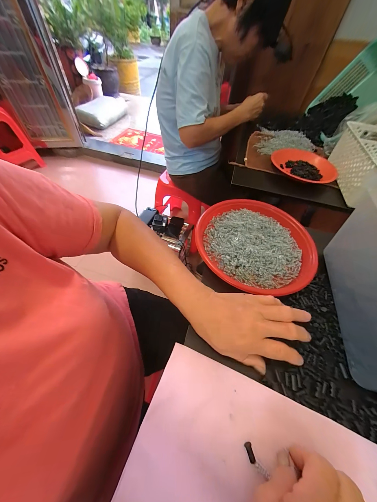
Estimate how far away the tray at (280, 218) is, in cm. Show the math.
Endpoints: (197, 248), (316, 248)
Actual span ~ 25.1 cm
Span in pixels = 316 - 197 = 119 px
Focal length ~ 180 px
Depth = focal length * actual span / span in pixels = 180 * 25.1 / 119 = 38.0 cm
